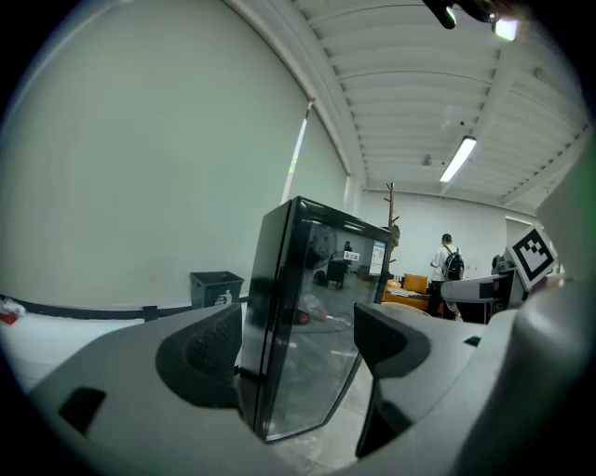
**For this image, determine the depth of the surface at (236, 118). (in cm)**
67.7cm

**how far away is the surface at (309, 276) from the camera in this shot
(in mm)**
307mm

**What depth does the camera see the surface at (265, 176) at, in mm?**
994mm

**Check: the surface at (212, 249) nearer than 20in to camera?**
no

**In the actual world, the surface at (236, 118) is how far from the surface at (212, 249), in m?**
0.822m

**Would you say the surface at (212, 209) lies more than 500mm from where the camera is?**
yes

